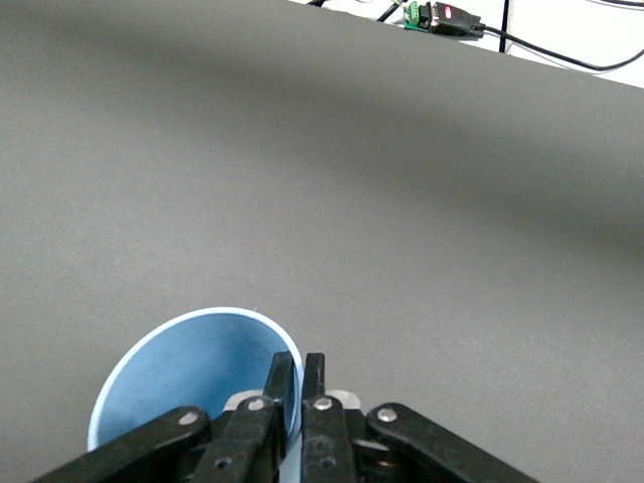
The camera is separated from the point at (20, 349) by 269mm.
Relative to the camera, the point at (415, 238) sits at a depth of 319mm.
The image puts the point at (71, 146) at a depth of 334mm.
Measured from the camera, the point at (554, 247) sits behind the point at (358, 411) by 199mm.
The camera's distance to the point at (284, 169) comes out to 338mm.
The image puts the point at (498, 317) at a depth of 298mm.
